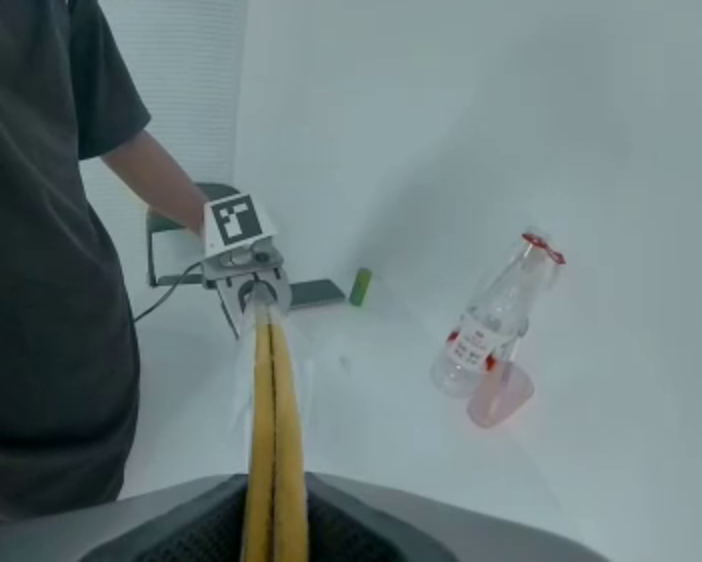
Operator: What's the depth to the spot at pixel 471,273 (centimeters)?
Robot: 55.9 cm
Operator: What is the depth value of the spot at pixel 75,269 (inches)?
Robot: 6.5 in
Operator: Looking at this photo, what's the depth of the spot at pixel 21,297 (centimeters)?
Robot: 12.3 cm
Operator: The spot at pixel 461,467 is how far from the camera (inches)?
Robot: 15.6 in
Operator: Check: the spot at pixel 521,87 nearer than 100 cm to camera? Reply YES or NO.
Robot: YES
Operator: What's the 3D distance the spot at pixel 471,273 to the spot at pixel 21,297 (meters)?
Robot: 0.611 m
